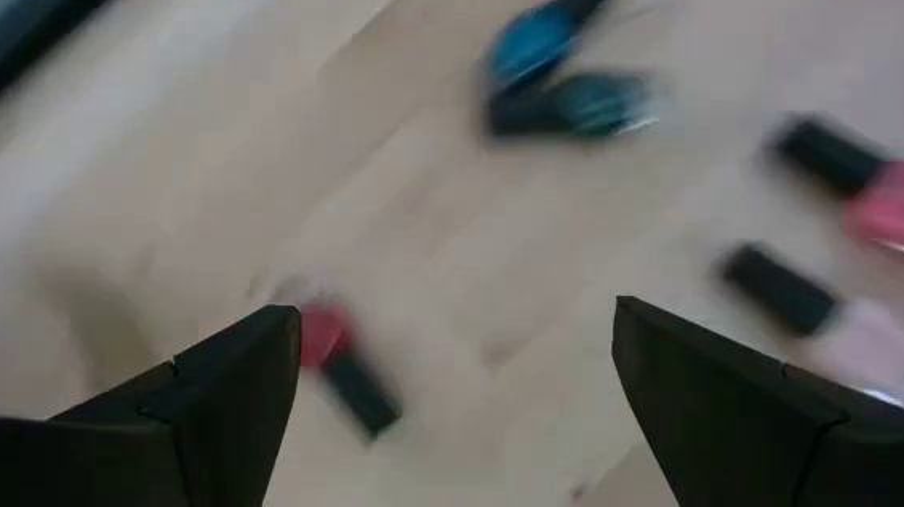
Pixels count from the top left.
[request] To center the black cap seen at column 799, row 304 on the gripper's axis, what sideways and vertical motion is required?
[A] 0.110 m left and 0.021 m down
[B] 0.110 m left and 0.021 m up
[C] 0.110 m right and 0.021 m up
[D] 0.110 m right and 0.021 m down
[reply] [D]
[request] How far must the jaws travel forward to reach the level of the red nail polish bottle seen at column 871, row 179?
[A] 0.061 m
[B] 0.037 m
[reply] [A]
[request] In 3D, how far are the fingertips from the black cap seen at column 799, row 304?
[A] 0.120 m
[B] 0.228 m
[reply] [A]
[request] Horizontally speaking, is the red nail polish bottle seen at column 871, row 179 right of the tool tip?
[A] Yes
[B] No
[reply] [A]
